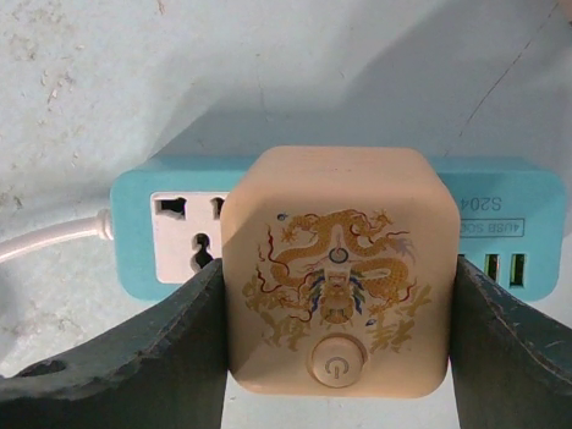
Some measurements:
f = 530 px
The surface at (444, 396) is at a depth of 9 inches.
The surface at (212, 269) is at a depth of 5 inches.
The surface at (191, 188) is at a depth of 7 inches.
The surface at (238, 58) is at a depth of 8 inches.
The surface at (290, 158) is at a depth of 6 inches.
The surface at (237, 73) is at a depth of 8 inches.
